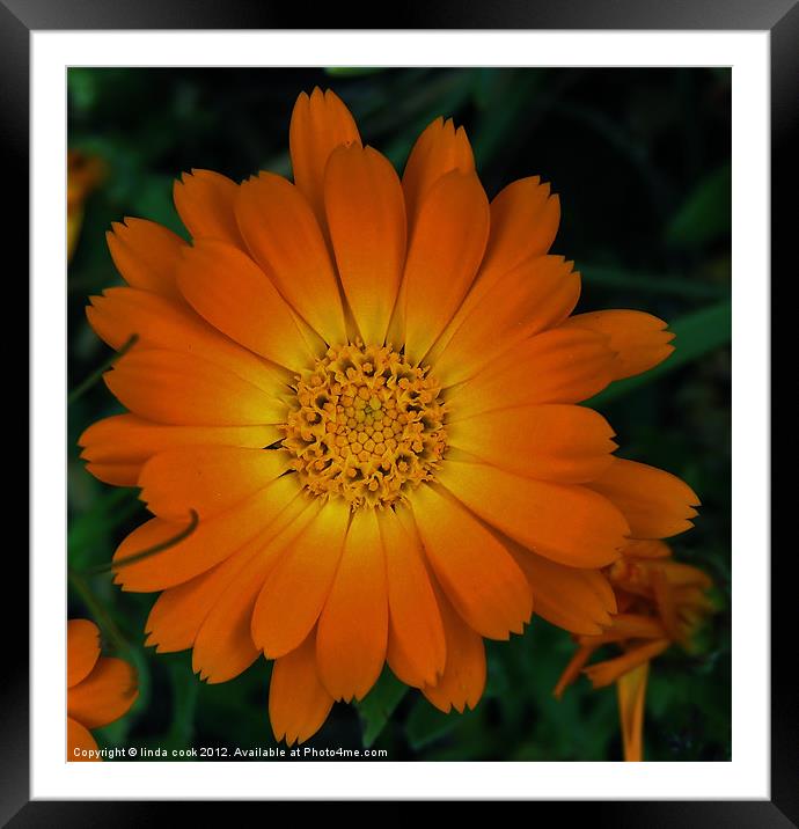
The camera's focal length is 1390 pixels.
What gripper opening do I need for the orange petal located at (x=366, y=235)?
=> 0.7 centimeters.
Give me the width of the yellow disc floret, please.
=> 1.6 centimeters.
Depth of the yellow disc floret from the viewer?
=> 14.2 centimeters.
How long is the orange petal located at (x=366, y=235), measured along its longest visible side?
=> 1.9 centimeters.
